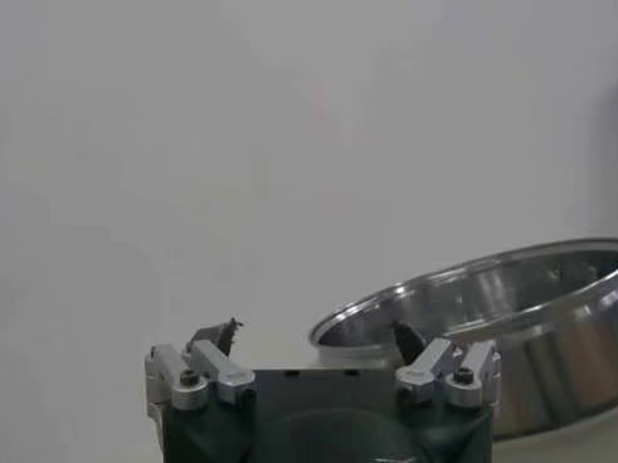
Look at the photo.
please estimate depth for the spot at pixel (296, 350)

The camera is 69.4 centimeters from the spot at pixel (296, 350).

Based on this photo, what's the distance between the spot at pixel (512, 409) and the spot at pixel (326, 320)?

22.2 centimeters or so.

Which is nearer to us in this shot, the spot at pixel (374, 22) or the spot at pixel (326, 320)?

The spot at pixel (326, 320) is closest.

